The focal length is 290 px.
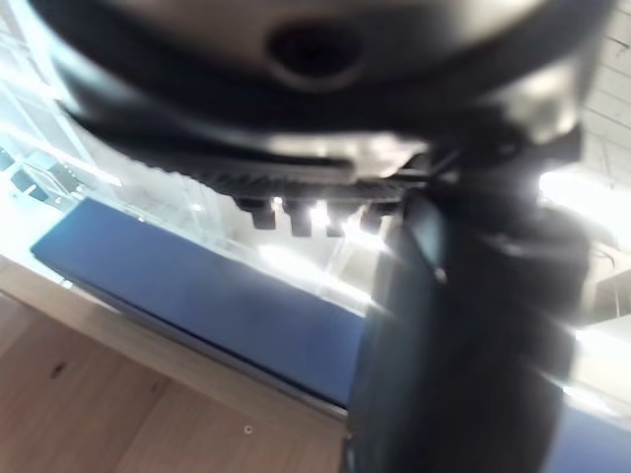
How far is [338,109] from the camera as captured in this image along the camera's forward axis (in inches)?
1.62

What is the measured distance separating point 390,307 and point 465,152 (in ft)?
0.114

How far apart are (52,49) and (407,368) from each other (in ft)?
0.211

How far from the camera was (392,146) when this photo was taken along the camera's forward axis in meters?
0.052

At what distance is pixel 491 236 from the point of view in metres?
0.043

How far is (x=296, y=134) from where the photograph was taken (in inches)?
1.69

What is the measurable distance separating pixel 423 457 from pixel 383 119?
50 mm

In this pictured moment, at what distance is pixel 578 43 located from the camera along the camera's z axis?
0.037 metres

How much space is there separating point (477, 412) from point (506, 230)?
27 mm

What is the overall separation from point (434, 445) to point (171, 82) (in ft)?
0.202

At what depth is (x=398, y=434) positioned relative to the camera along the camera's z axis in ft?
0.145

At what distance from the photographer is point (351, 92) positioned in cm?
4.0

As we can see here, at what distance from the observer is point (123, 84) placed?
0.124 feet

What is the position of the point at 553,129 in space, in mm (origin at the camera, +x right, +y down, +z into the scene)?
(32, -18, 42)

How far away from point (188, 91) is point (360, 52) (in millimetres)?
23

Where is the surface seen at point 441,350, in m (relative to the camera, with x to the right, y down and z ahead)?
(0.017, 0.014, 0.043)

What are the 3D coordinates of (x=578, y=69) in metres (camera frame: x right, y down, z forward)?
(0.034, -0.025, 0.039)

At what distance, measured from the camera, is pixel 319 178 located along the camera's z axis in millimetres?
49
